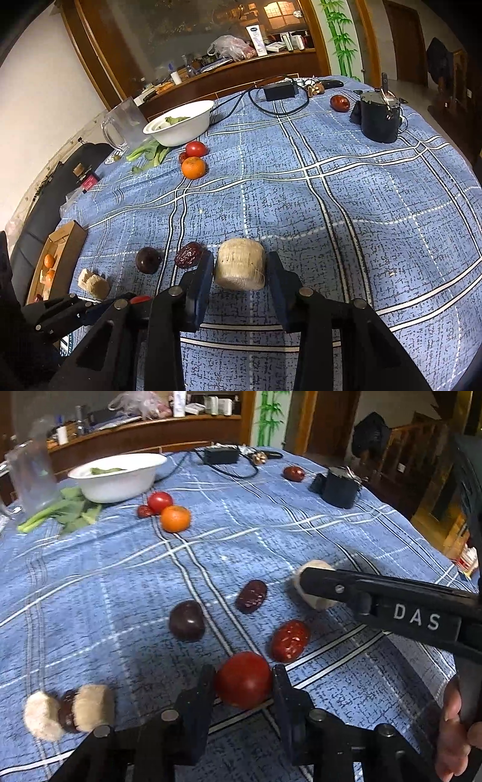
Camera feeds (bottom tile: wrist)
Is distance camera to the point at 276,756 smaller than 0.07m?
No
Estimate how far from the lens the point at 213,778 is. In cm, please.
8.8cm
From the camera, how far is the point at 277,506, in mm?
292mm
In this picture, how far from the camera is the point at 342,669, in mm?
140mm
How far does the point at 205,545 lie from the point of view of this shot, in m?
0.218m
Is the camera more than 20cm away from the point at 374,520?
Yes
